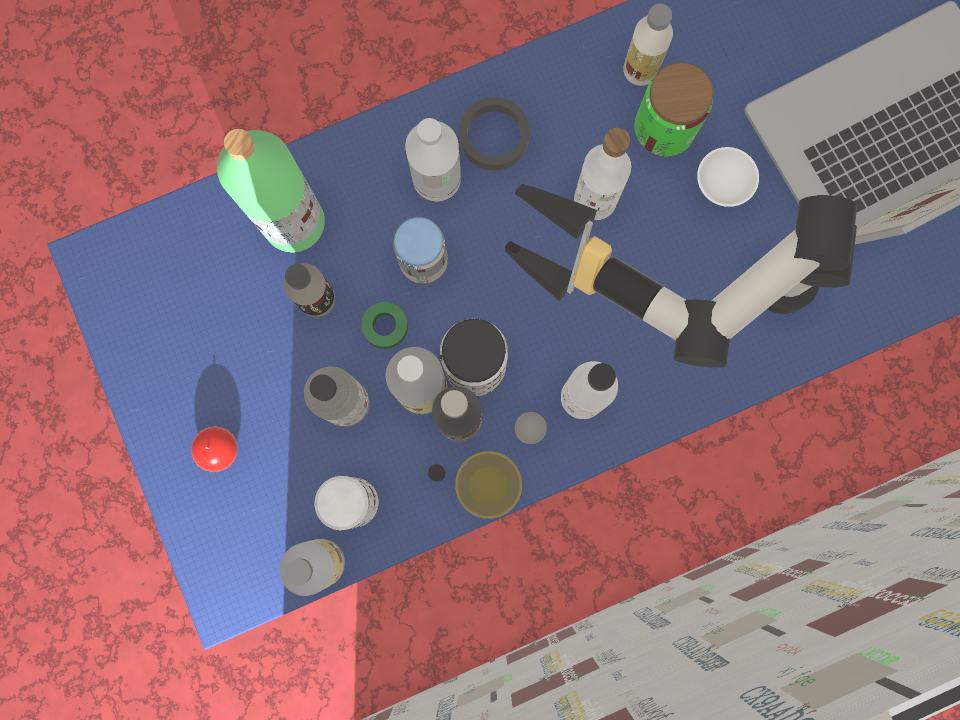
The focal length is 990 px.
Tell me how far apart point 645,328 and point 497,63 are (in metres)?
0.434

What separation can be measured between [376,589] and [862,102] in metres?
1.307

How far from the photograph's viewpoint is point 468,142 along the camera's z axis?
1.369 metres

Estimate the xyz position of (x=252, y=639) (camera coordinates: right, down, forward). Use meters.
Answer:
(-0.470, 0.577, 2.039)

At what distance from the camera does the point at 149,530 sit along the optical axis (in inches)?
81.53

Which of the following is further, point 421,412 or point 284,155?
point 421,412

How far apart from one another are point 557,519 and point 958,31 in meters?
1.163

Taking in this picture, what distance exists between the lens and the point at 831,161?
1.373 metres

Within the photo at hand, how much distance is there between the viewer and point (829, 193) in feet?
4.483

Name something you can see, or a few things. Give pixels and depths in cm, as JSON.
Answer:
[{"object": "bottle", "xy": [589, 390], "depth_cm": 115.5}]

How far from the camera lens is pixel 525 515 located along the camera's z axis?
207.0 cm

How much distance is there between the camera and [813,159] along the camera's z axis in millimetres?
1374

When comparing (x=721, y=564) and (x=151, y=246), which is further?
(x=721, y=564)

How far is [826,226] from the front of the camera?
1.085 m

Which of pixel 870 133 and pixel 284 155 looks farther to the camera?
pixel 870 133

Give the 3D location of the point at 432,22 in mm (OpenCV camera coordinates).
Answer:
(-107, -760, 2224)

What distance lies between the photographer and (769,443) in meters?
2.087

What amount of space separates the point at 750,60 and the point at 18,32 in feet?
5.493
